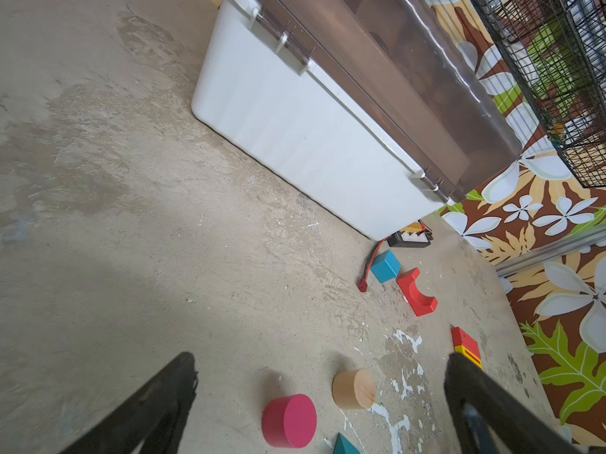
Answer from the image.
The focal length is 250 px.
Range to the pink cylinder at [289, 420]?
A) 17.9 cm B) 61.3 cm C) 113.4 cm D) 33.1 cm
A
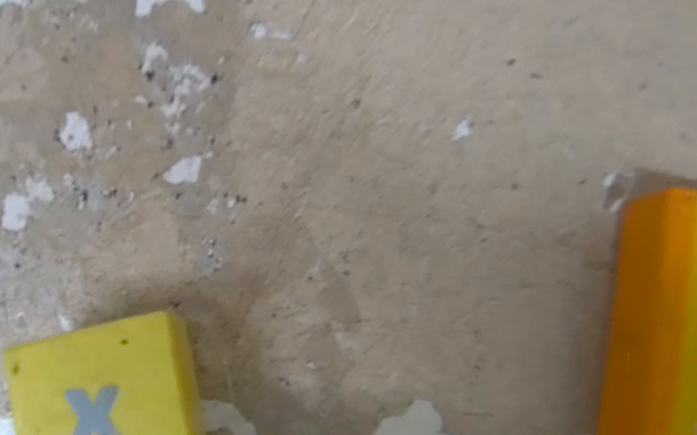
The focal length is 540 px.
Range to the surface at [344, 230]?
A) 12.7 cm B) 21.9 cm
A
